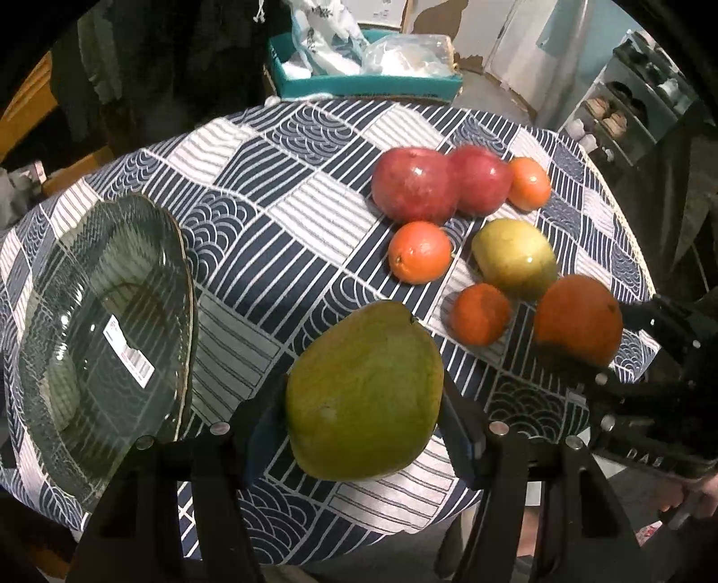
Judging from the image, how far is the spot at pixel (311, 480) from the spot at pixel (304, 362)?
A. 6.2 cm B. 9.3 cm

B. 9.3 cm

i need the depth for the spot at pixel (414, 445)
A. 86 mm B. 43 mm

A. 86 mm

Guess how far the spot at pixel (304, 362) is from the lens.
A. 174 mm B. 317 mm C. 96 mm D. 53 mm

C. 96 mm

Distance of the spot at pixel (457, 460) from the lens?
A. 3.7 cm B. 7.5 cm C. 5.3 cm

B. 7.5 cm

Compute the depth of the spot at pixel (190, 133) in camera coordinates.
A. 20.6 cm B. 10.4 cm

A. 20.6 cm

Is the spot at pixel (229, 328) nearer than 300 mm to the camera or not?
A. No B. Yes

B. Yes

